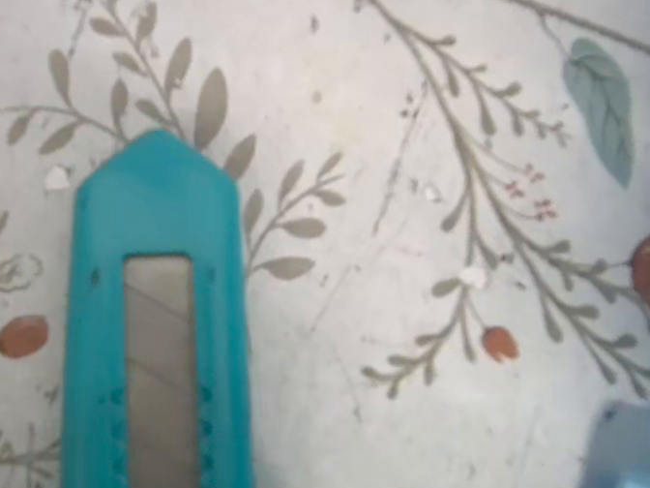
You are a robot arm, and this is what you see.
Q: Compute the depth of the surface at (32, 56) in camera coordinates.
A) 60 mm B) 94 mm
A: B) 94 mm
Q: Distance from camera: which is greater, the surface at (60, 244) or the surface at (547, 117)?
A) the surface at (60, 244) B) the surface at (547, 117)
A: B) the surface at (547, 117)
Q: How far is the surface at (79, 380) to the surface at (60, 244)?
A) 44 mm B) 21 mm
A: B) 21 mm
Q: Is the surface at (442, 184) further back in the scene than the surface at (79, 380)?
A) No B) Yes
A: B) Yes
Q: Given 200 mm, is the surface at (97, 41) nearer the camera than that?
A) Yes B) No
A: A) Yes
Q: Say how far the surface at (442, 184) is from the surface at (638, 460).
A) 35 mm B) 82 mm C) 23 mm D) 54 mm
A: D) 54 mm
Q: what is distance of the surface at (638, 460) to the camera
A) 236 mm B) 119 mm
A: B) 119 mm
